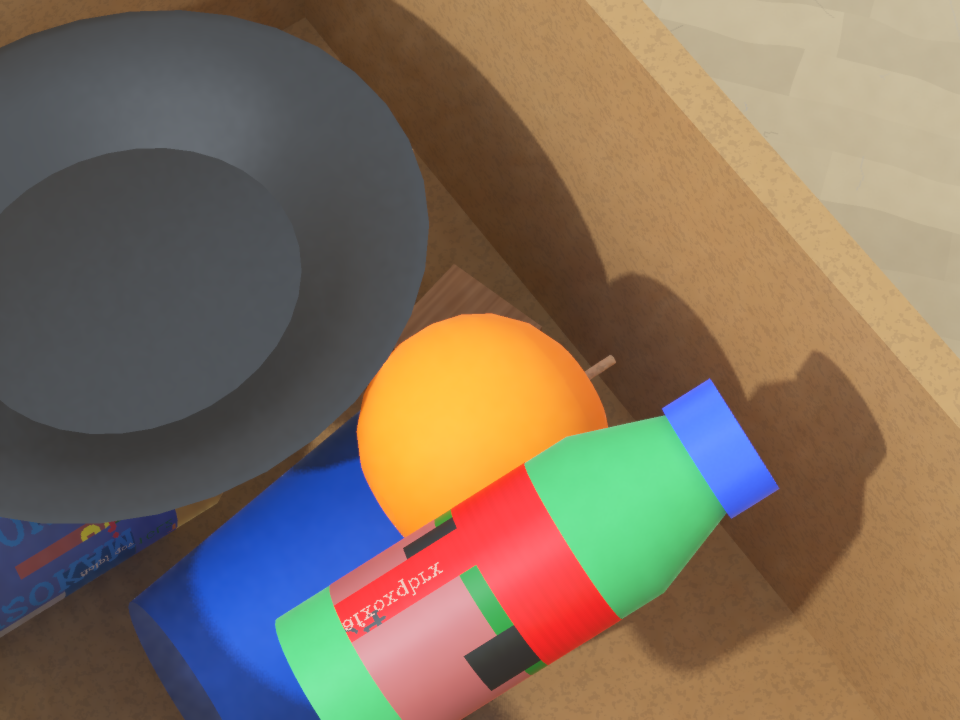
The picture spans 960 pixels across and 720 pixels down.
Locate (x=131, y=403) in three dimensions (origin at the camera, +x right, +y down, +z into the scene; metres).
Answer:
(-0.088, 0.011, 0.744)

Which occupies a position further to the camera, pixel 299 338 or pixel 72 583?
pixel 72 583

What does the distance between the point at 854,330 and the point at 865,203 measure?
0.695 ft

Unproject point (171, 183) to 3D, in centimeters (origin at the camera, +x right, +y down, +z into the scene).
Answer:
(-8.2, -4.7, 78.2)

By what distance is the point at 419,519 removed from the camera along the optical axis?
710 mm

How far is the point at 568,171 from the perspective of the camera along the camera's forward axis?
2.628ft

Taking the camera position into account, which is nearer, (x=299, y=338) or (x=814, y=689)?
(x=299, y=338)

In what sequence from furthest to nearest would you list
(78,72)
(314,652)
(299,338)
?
(78,72) > (299,338) > (314,652)

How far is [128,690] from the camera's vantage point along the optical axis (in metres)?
0.819

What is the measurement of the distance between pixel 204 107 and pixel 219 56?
0.047 feet

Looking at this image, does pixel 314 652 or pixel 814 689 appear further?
pixel 814 689

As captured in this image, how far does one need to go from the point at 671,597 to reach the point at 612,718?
0.040 meters

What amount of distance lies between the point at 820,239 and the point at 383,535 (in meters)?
0.141

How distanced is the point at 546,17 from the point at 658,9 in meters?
0.184

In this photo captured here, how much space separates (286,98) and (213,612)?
0.451 feet

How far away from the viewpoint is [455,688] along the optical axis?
67.1 centimetres

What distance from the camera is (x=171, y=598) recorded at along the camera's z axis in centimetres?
76.0

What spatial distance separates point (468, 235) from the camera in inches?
35.04

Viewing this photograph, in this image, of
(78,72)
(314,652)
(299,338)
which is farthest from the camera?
(78,72)

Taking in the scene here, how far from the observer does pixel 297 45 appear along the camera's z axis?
784 mm

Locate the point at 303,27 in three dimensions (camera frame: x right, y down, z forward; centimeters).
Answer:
(-5.5, -10.4, 92.4)

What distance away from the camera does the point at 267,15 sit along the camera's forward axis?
91.2 centimetres

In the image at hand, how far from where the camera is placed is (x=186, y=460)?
0.722m
